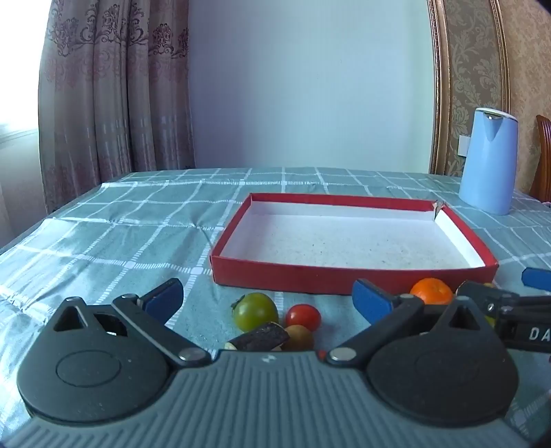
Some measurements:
**Question:** At what distance from the camera does the surface at [367, 99] appear? Answer in cm. Just the number.
**Answer:** 101.8

**Question:** Give me the range from the camera to the surface at [173, 51]. Answer in cm. Just the number.
**Answer:** 109.0

**Question:** What's the camera depth reading for the surface at [400, 23]? Answer in cm. Just the number.
**Answer:** 80.4

